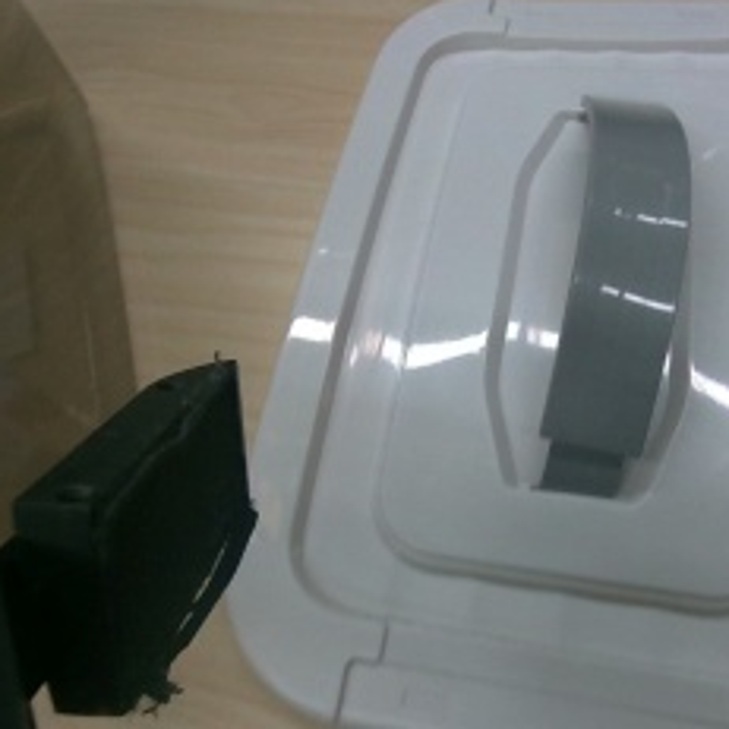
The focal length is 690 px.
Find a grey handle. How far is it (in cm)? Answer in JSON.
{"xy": [623, 326], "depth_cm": 15.6}
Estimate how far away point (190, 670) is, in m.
0.171
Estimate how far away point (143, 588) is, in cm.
6.9
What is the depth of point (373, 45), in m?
0.267
